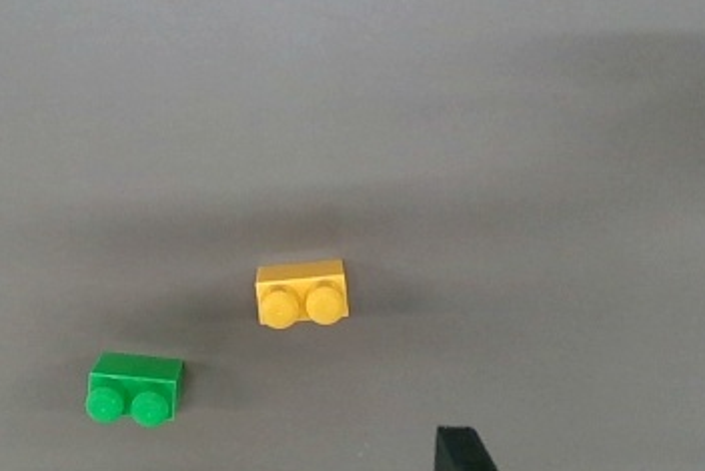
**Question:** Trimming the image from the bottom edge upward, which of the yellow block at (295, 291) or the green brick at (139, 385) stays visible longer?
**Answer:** the yellow block

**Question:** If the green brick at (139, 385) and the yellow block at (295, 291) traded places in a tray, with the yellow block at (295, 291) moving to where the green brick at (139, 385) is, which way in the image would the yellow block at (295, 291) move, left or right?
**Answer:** left

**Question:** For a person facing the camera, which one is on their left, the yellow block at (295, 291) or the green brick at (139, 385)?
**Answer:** the yellow block

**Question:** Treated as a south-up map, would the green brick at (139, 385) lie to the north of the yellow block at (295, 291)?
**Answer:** yes

